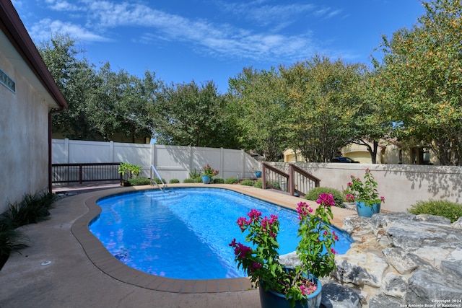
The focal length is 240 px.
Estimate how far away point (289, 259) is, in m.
3.78
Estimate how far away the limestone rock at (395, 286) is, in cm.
268.3
